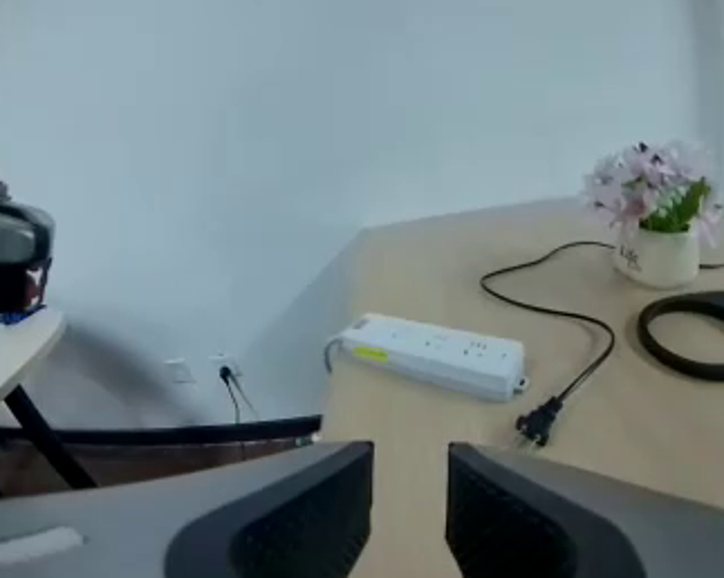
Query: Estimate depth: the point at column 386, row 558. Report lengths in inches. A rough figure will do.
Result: About 7 in.
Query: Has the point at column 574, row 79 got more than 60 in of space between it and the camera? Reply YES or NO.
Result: NO.
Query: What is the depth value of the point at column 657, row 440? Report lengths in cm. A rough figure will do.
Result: About 19 cm.
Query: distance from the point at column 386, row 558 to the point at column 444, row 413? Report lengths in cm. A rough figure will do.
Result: About 13 cm.
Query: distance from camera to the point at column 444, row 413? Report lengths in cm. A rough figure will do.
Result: About 29 cm.
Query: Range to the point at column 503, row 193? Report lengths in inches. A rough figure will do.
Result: About 34 in.
